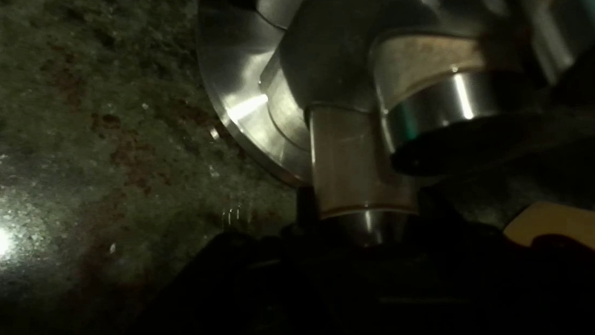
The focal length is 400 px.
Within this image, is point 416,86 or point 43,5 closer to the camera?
point 416,86

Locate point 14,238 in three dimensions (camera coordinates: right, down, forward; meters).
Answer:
(-0.133, 0.034, 0.185)

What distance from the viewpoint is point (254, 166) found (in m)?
0.23

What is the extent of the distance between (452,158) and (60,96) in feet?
0.63

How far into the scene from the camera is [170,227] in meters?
0.21

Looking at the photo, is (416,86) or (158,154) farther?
(158,154)

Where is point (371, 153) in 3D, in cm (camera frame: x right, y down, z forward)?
(2.9, -0.5, 15.4)

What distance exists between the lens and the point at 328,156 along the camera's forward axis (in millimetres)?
159

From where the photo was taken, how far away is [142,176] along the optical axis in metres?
0.21

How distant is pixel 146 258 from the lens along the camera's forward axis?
0.663ft

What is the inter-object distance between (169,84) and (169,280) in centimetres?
10.9

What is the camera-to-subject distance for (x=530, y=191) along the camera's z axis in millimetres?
295

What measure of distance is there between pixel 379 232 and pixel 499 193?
0.18 meters

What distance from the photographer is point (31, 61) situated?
8.08 inches

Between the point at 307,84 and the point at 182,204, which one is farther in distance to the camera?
the point at 182,204

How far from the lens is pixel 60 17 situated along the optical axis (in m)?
0.21

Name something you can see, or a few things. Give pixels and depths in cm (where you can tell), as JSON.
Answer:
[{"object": "silver round metal holder", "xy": [229, 84], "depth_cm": 22.0}, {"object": "clear glass jar", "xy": [359, 159]}, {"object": "green-grey speckled stone countertop", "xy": [95, 154], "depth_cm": 20.5}, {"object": "tan-filled glass jar", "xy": [425, 62]}]

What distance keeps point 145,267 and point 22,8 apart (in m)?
0.15
